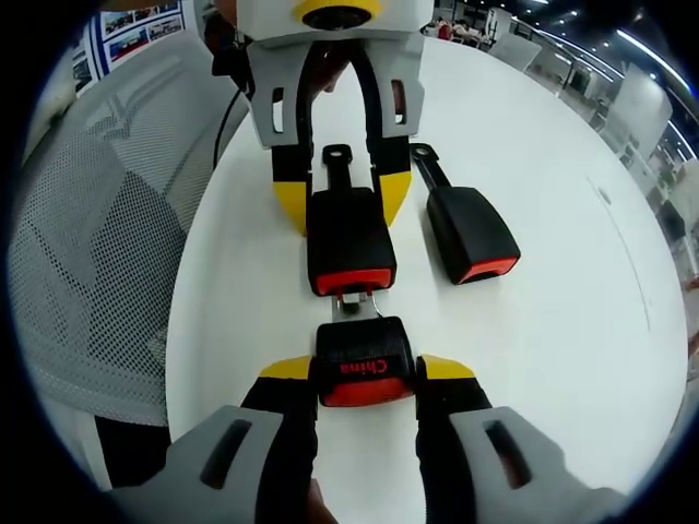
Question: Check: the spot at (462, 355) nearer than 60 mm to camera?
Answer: nope

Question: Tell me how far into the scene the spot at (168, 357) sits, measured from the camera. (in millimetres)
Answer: 118

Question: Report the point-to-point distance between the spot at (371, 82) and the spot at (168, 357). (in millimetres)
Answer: 225

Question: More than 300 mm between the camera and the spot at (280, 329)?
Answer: nope

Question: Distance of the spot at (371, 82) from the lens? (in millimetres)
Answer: 99

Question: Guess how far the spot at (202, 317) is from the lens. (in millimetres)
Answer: 137

